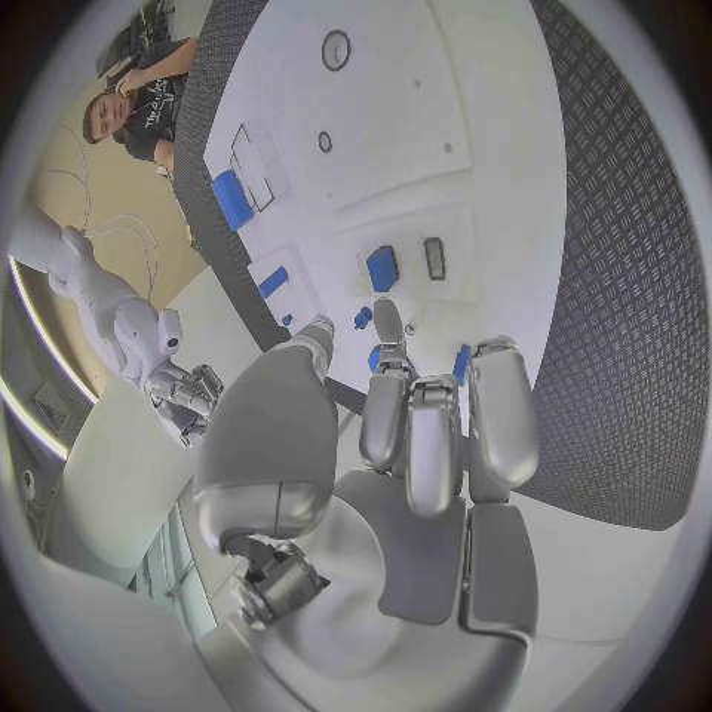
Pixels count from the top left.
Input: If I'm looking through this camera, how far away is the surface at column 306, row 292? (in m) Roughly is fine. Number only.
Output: 0.23
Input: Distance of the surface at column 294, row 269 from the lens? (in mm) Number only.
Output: 215
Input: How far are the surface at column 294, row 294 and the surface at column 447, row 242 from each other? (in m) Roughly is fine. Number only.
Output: 0.20
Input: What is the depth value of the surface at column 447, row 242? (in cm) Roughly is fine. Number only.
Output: 11
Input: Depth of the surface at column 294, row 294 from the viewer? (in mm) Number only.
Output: 250
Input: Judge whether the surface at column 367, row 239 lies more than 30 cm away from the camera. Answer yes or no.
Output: No
